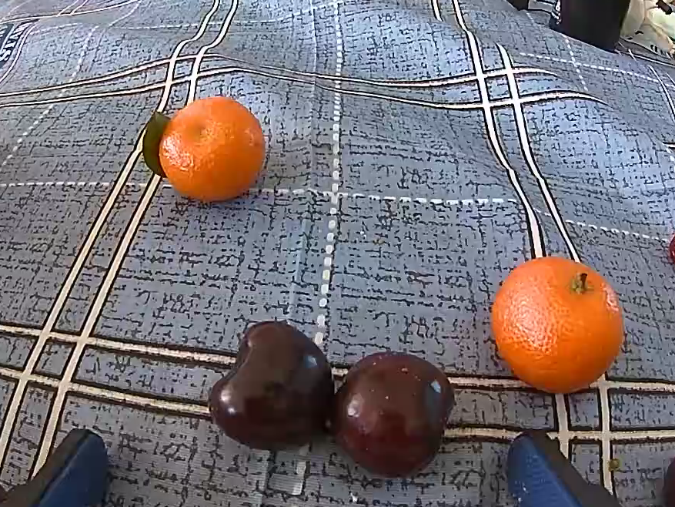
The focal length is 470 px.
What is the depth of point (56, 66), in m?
0.238
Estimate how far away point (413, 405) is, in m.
0.099
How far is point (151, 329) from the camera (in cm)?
13.4
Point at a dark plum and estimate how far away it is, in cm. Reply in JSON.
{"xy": [274, 401], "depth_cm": 10.0}
